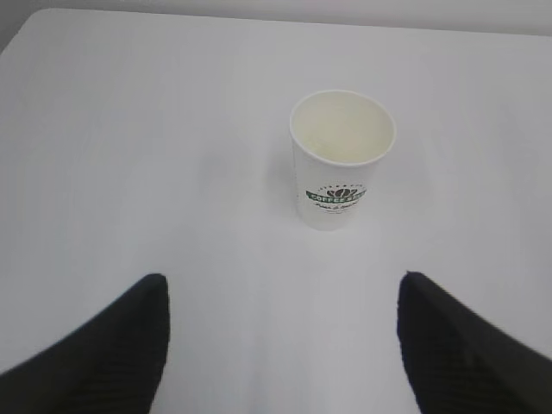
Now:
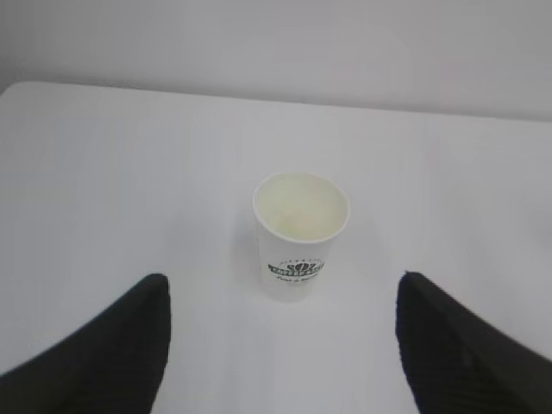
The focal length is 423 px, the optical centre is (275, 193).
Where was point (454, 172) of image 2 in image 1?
[510, 91]
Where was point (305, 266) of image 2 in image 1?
[346, 192]
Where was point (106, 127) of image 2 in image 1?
[132, 53]
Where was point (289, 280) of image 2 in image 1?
[328, 208]
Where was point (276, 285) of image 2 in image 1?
[314, 212]
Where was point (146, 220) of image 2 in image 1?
[178, 148]
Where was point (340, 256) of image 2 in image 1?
[382, 183]
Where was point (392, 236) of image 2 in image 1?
[438, 162]
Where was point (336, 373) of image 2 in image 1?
[378, 300]
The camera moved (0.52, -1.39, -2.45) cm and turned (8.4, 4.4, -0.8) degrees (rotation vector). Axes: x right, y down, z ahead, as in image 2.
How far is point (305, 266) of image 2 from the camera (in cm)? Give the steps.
Match in image 1: (346, 192)
Lens distortion: small
With the camera's turn undone = (346, 192) rotated by (-8.4, -4.4, 0.8) degrees = (313, 255)
Parallax in y = 255 − 266 = -11 px
Pixels from centre = 255 − 193 = 62 px
Depth = (focal length × move down − pixels from centre × move ahead) ÷ parallax = (423 × (-1.39) − 62 × (-2.45)) ÷ (-11) = (-587.97 − (-151.9)) ÷ (-11) = -436.07 ÷ (-11) = 39.6 cm
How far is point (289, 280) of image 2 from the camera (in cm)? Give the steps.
Match in image 1: (328, 208)
Lens distortion: small
With the camera's turn undone = (328, 208) rotated by (-8.4, -4.4, 0.8) degrees = (295, 271)
Parallax in y = 271 − 280 = -9 px, too small to triangulate
Depth ≈ 41.2 cm
